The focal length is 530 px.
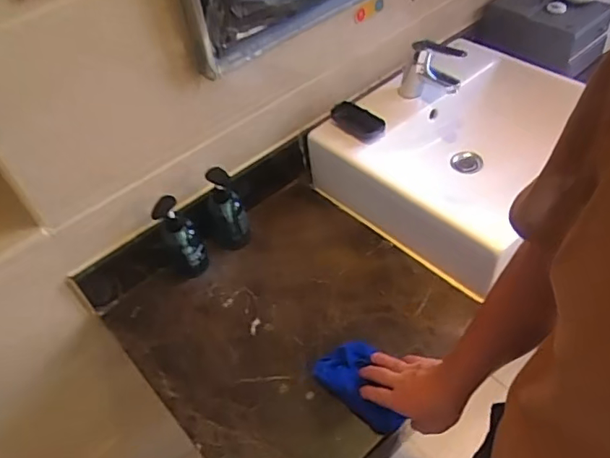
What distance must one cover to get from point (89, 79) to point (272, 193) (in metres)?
0.464

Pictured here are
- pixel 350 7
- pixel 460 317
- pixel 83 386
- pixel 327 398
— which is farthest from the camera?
pixel 83 386

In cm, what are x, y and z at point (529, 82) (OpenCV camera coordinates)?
(48.6, -31.7, 114.5)

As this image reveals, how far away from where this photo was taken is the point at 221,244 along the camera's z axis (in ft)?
3.302

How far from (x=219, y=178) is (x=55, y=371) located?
0.490m

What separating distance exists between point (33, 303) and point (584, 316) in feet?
2.801

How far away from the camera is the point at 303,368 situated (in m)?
0.827

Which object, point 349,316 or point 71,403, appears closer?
point 349,316

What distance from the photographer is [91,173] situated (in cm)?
82.5

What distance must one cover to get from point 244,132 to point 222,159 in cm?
6.6

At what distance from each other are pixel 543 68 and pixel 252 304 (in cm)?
82.5

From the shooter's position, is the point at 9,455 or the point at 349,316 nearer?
the point at 349,316

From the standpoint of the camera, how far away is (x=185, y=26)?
788 millimetres

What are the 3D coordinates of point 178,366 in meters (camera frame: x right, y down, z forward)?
(-0.207, 0.225, 0.860)

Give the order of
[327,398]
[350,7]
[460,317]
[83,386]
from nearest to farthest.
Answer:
[327,398], [460,317], [350,7], [83,386]

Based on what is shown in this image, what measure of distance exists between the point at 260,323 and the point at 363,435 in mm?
255

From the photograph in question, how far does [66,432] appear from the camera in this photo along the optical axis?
1119 mm

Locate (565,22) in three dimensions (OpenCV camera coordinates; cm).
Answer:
(59.4, -47.0, 120.6)

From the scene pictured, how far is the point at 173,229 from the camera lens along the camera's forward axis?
2.978 feet

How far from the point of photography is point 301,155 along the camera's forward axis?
1.106m

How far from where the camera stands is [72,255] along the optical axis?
0.877 metres

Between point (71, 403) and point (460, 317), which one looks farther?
point (71, 403)

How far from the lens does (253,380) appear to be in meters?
0.828
